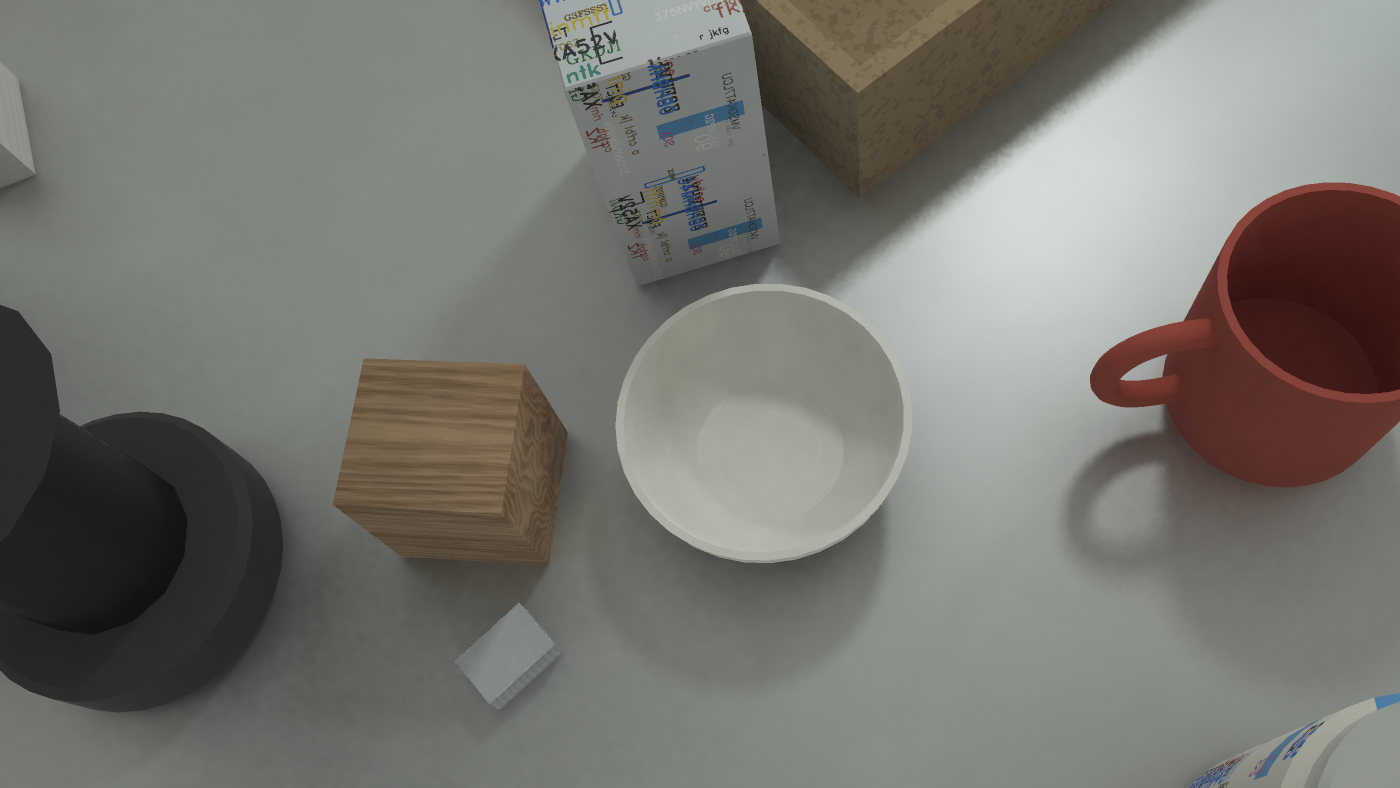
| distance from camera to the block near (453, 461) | 435 millimeters. |
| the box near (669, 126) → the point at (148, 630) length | 267 millimeters. |
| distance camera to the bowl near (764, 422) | 495 millimeters. |
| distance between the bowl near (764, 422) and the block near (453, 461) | 128 millimeters. |
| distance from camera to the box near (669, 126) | 436 millimeters. |
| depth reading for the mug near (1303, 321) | 483 millimeters. |
